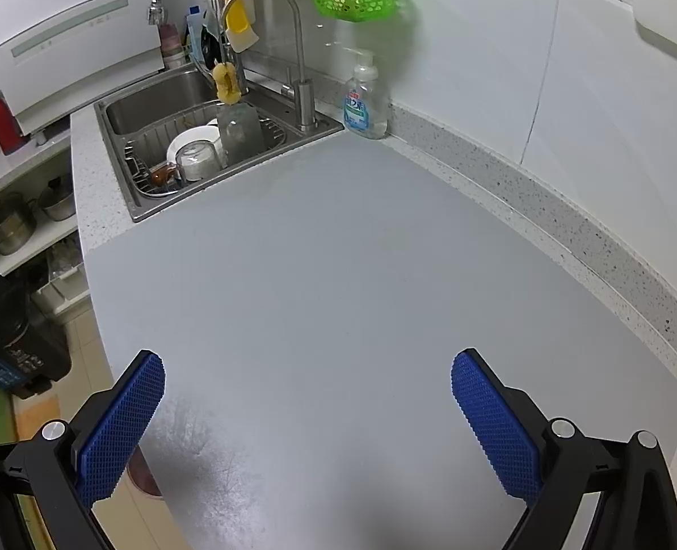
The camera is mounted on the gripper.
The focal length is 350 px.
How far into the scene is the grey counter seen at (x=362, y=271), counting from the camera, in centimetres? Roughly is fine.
39 cm
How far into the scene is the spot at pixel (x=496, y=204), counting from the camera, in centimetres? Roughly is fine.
46 cm
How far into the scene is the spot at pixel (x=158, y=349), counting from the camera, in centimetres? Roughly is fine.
32 cm
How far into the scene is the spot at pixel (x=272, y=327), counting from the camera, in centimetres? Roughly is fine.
34 cm
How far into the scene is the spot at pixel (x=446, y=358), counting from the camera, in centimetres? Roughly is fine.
32 cm
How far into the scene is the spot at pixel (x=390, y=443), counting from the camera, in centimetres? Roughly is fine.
27 cm
